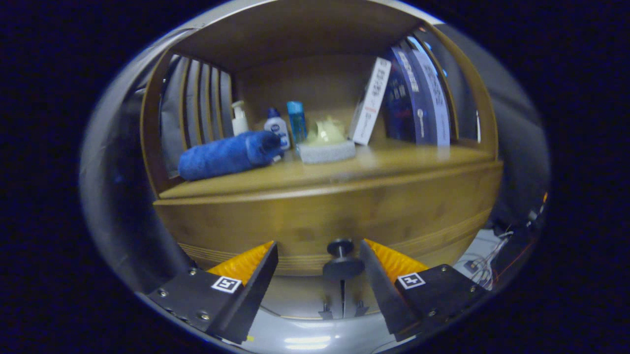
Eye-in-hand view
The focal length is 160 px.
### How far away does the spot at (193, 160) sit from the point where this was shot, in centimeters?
18.4

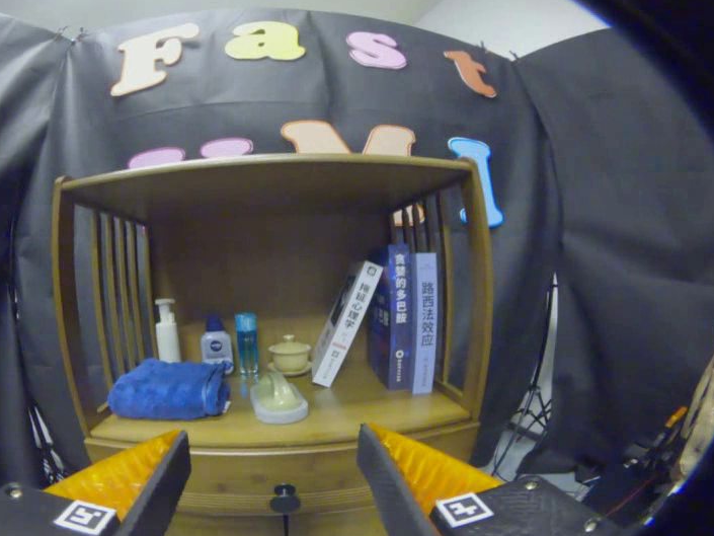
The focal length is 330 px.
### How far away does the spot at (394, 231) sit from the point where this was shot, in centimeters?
72.2

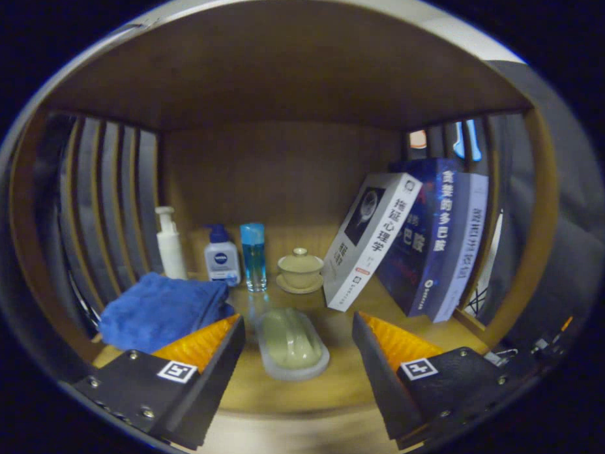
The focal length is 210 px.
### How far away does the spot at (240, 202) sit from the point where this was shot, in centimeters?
40.3

